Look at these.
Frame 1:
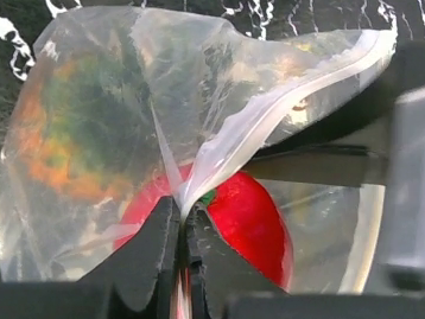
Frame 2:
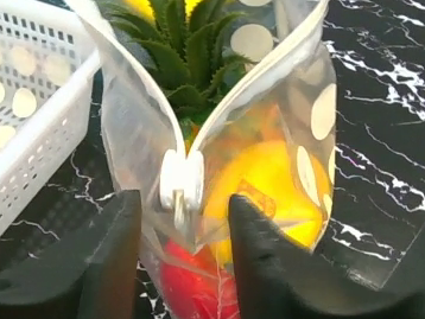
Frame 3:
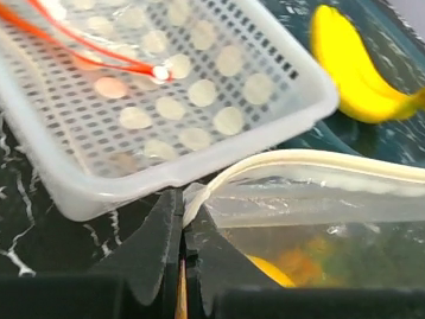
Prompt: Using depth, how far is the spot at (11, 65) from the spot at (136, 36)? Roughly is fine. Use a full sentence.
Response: The segment joining the spot at (11, 65) and the spot at (136, 36) has a length of 0.14 m.

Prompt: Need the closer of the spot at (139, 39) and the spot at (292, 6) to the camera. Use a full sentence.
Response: Of the spot at (139, 39) and the spot at (292, 6), the one in front from the camera's view is the spot at (139, 39).

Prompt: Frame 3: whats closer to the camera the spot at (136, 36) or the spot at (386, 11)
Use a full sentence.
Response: Between the spot at (136, 36) and the spot at (386, 11), the one more in the foreground is the spot at (136, 36).

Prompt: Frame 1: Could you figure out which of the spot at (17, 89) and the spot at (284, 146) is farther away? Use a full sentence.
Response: Of the spot at (17, 89) and the spot at (284, 146), the more distant from the viewpoint is the spot at (17, 89).

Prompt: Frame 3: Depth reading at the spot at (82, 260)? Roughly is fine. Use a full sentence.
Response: The distance between the lens and the spot at (82, 260) is 0.32 m.

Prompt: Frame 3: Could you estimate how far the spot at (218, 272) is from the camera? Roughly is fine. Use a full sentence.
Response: The estimated depth of the spot at (218, 272) from the camera is 0.09 m.

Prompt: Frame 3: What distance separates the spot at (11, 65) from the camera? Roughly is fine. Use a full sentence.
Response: The range from the camera to the spot at (11, 65) is 0.40 m.

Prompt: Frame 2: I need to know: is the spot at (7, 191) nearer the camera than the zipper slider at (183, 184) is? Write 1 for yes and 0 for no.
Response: 0

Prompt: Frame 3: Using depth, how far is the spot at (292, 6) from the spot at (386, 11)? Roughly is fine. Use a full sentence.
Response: The spot at (386, 11) lies at a distance from the spot at (292, 6) of about 0.26 m.

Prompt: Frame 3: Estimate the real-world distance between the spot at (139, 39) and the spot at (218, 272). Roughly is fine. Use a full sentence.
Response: Measured point to point, the spot at (139, 39) and the spot at (218, 272) are 0.43 m apart.

